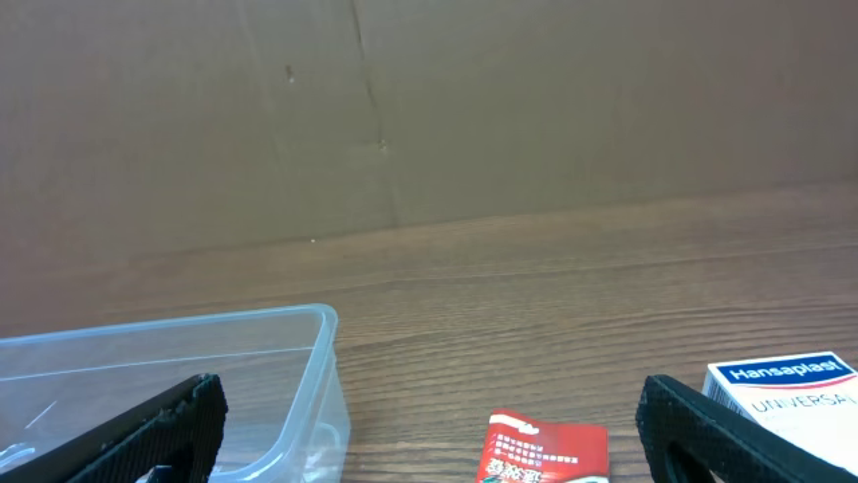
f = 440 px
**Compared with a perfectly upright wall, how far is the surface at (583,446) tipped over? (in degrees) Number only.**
87

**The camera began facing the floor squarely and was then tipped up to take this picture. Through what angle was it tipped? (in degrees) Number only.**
64

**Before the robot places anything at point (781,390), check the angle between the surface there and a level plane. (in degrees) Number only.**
1

